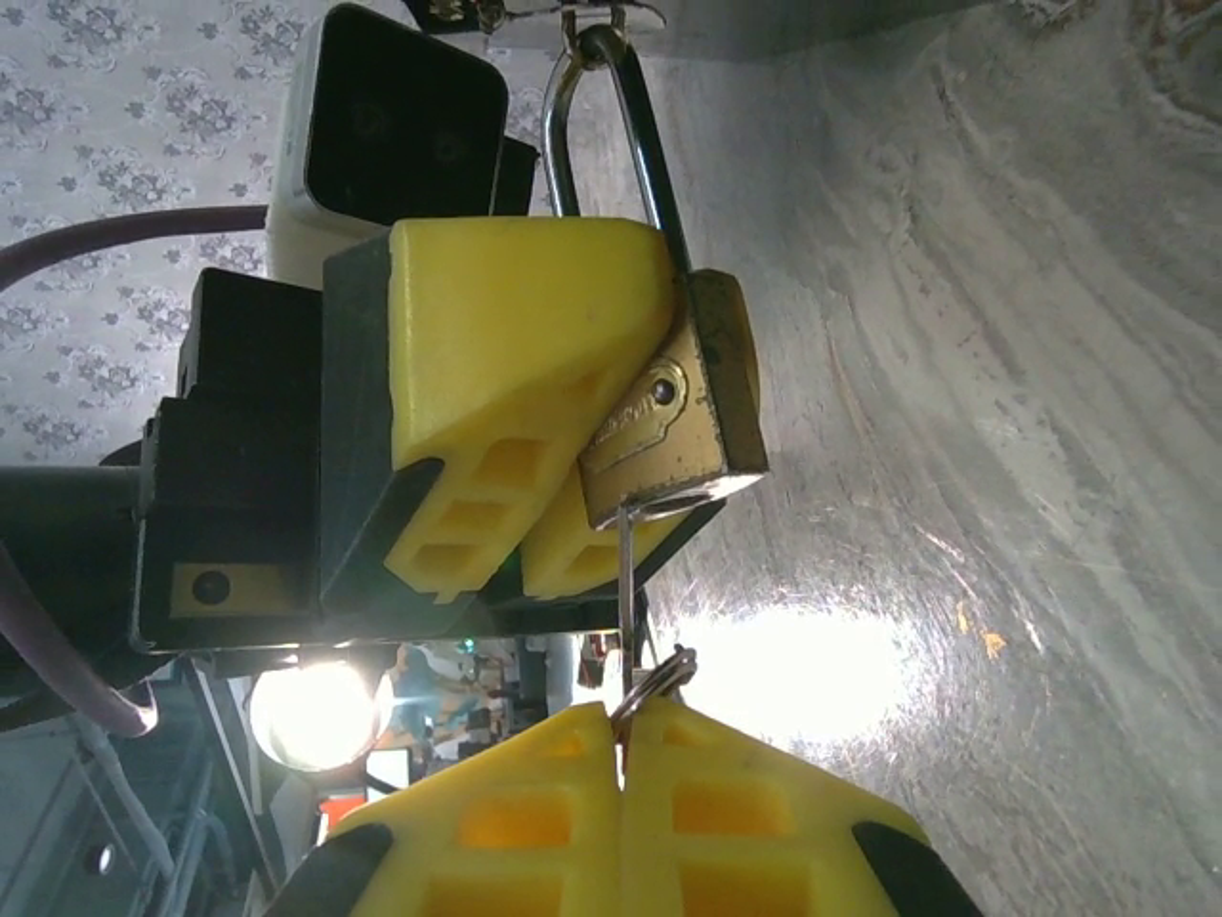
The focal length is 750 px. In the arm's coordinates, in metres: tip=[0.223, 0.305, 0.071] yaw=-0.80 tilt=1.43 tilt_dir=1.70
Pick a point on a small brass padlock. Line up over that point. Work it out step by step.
Small brass padlock: at (697, 402)
Where the gripper would land: (1032, 719)
Error right in the picture ≈ 0.014 m (measured in the arm's xy plane; from this camera angle, the point appears left of the landing spot)
Error up in the picture ≈ 0.041 m
Picture right, in the arm's axes = (cos(yaw), sin(yaw)) = (cos(-0.80), sin(-0.80)) = (0.697, -0.717)
Picture up, in the arm's axes = (-sin(yaw), cos(yaw)) = (0.717, 0.697)
Move = error right × picture right + error up × picture up = 0.014 × (0.697, -0.717) + 0.041 × (0.717, 0.697) = (0.039, 0.019) m
New position = tip + move = (0.223, 0.305) + (0.039, 0.019) = (0.262, 0.324) m
Distance to move = √(0.039² + 0.019²) = 0.043 m
Lined up before the move (within 0.02 m)? 0.043 ≥ 0.02, so no
